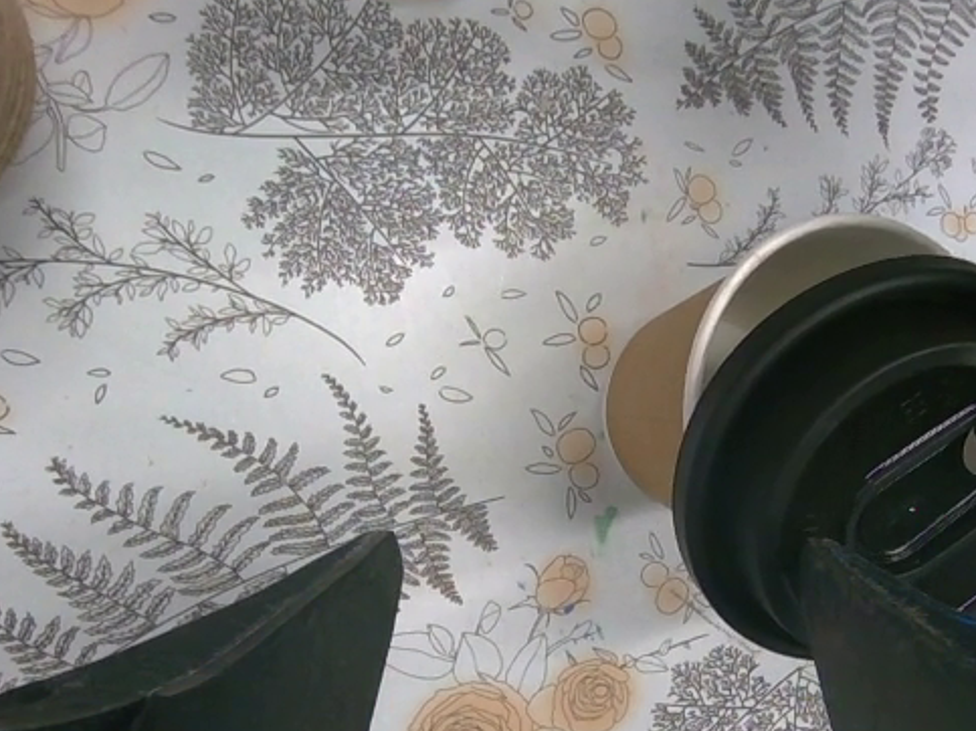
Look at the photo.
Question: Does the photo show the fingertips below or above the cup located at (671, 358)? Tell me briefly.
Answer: In the photo, the fingertips are below the cup located at (671, 358).

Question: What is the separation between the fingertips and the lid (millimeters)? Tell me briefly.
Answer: 48 millimeters in a straight line.

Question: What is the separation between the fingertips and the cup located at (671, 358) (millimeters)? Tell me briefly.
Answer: 66 millimeters in a straight line.

